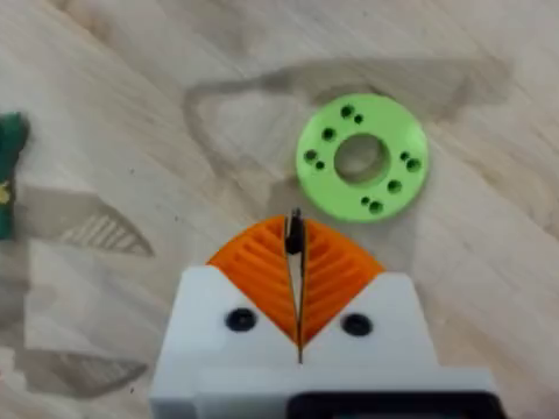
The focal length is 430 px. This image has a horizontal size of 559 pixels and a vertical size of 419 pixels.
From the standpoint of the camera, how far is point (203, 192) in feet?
1.038

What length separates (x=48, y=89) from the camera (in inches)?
11.84

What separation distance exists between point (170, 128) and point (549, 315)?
324mm

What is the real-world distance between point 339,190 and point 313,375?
0.193m

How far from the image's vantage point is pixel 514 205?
30.9 centimetres

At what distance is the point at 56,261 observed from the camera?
13.25 inches

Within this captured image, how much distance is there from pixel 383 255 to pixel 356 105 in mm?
118

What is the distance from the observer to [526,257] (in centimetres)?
32.0

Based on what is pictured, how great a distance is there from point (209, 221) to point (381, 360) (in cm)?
21.8

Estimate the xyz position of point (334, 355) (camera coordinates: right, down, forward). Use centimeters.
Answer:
(1.6, 4.4, 12.7)

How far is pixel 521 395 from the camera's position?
35.2cm

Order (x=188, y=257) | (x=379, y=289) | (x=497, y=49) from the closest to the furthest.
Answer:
(x=379, y=289)
(x=497, y=49)
(x=188, y=257)

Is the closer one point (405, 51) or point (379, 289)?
point (379, 289)

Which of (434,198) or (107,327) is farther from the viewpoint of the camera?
(107,327)

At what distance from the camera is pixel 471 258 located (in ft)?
1.056

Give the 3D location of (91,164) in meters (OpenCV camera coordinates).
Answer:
(-0.138, -0.033, 0.314)

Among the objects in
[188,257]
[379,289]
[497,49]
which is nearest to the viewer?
[379,289]

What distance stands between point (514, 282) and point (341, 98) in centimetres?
19.7

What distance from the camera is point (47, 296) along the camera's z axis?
0.345 metres

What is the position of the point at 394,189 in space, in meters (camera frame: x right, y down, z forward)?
(0.080, -0.014, 0.294)

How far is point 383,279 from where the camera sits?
0.160 m

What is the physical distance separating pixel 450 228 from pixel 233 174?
16.6cm

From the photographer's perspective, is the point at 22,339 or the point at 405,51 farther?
the point at 22,339
